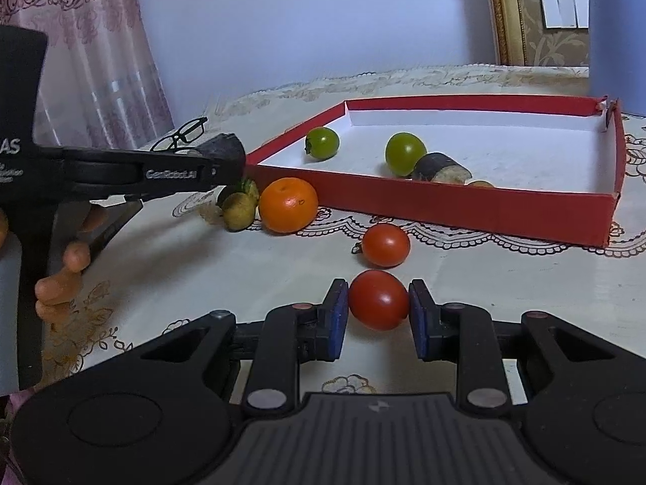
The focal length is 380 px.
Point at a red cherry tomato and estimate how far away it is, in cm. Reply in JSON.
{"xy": [380, 300], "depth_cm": 13.1}
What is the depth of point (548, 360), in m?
0.065
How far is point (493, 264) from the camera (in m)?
0.204
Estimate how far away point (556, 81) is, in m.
0.527
